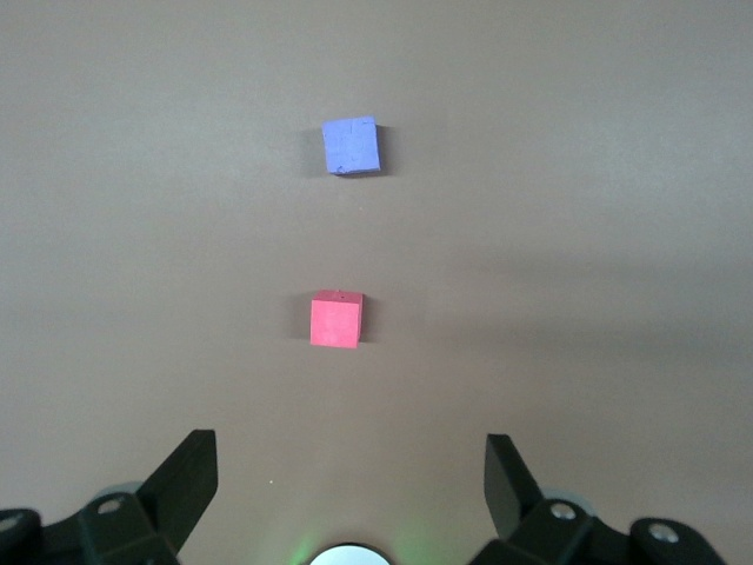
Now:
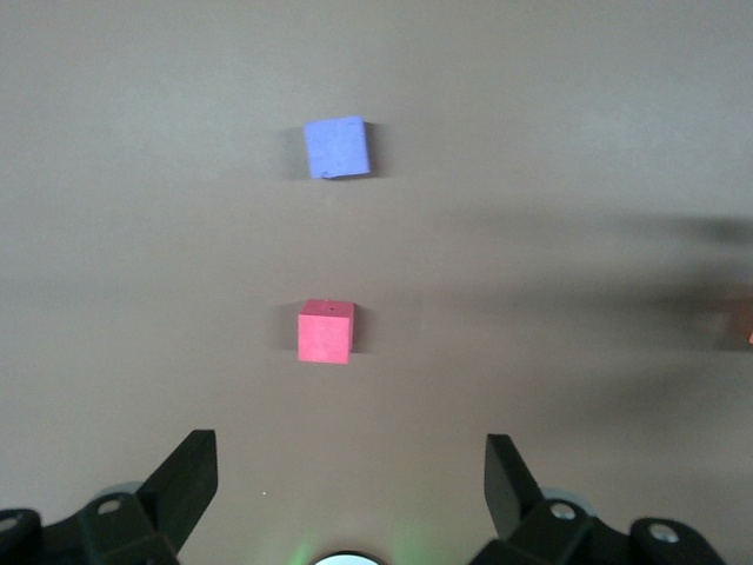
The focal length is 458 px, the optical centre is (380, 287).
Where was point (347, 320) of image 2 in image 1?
[357, 307]
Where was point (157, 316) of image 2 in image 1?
[175, 304]
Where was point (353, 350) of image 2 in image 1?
[361, 337]
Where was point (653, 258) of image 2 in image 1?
[644, 255]
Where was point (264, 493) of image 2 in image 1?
[270, 483]
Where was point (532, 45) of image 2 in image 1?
[530, 58]
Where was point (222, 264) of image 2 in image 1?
[240, 255]
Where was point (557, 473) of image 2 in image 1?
[556, 466]
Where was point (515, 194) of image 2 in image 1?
[515, 193]
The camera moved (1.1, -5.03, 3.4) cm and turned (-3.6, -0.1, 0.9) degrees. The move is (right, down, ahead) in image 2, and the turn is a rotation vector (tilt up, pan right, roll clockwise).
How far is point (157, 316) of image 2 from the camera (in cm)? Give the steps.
In image 1: (175, 304)
Lens distortion: small
Corrected for the turn = (175, 304) rotated by (3.6, 0.1, -0.9) degrees = (176, 278)
Parallax in y = 278 - 316 = -38 px
Pixels from centre = 278 - 287 = -9 px
Depth = (focal length * move down - pixels from centre * move ahead) / parallax = (458 * (-5.03) - (-9) * 3.4) / (-38) = (-2303.74 - (-30.6)) / (-38) = -2273.14 / (-38) = 59.8 cm
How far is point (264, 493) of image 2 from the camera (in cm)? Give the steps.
In image 1: (270, 483)
Lens distortion: small
Corrected for the turn = (270, 483) rotated by (3.6, 0.1, -0.9) degrees = (276, 451)
Parallax in y = 451 - 493 = -42 px
Pixels from centre = 451 - 287 = 164 px
Depth = (focal length * move down - pixels from centre * move ahead) / parallax = (458 * (-5.03) - 164 * 3.4) / (-42) = (-2303.74 - 557.6) / (-42) = -2861.34 / (-42) = 68.1 cm
